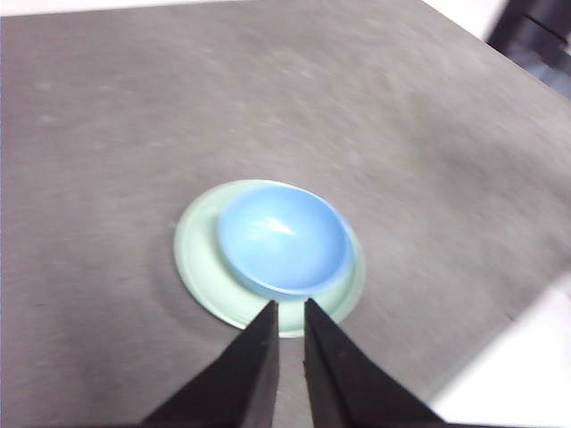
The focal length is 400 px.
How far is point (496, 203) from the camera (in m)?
0.611
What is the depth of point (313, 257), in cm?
45.3
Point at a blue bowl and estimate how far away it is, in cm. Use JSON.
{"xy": [284, 241], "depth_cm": 46.7}
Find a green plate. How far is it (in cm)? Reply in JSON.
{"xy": [207, 278], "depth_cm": 41.3}
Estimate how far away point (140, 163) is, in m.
0.508
